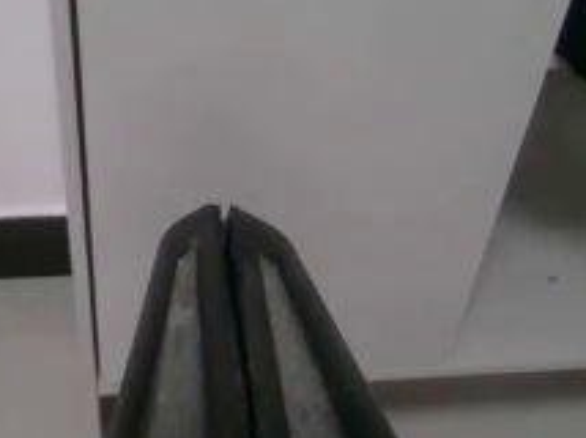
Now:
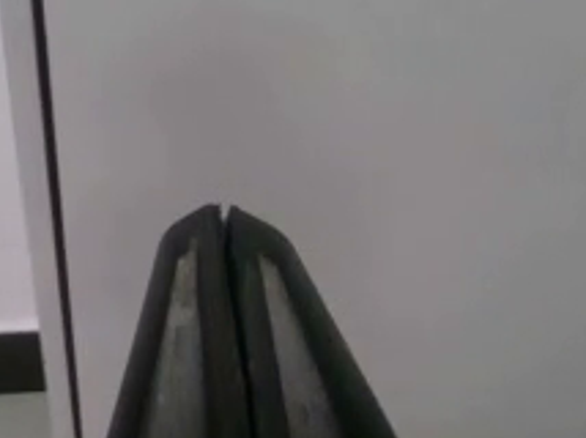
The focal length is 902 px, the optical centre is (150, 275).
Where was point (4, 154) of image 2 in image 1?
[25, 46]
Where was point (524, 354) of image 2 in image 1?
[440, 145]
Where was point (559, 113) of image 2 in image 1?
out of view
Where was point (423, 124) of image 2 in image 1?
out of view
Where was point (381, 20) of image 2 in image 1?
out of view
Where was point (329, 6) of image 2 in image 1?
out of view
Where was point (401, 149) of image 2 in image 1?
out of view
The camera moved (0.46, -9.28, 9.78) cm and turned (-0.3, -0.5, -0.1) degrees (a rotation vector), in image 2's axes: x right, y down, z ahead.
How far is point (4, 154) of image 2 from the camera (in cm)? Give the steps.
Same point in image 1: (25, 46)
Lens distortion: small
Corrected for the turn = (25, 46) rotated by (0.3, 0.5, 0.1) degrees = (33, 41)
Disparity in y = 41 - 154 = -113 px
Pixels from centre = 41 - 275 = -234 px
Depth = (focal length * move down - pixels from centre * move ahead) / disparity = (902 * (-9.28) - (-234) * 9.78) / (-113) = (-8370.56 - (-2288.52)) / (-113) = -6082.04 / (-113) = 53.8 cm
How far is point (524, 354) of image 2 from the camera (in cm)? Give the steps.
Same point in image 1: (440, 145)
Lens distortion: small
Corrected for the turn = (440, 145) rotated by (0.3, 0.5, 0.1) degrees = (449, 140)
Disparity in y = 140 - 354 = -214 px
Pixels from centre = 140 - 275 = -135 px
Depth = (focal length * move down - pixels from centre * move ahead) / disparity = (902 * (-9.28) - (-135) * 9.78) / (-214) = (-8370.56 - (-1320.3)) / (-214) = -7050.26 / (-214) = 32.9 cm
